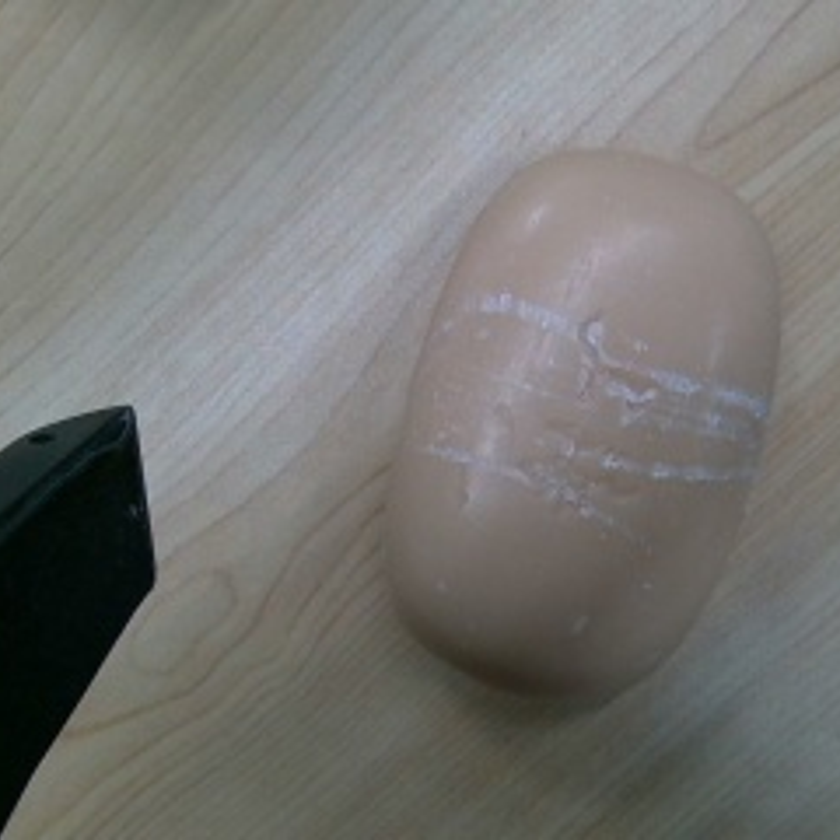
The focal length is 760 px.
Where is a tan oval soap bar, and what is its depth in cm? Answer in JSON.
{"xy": [575, 463], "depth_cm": 11.6}
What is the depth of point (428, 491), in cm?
12.2
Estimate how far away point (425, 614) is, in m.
0.12
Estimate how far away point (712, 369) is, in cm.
11.7
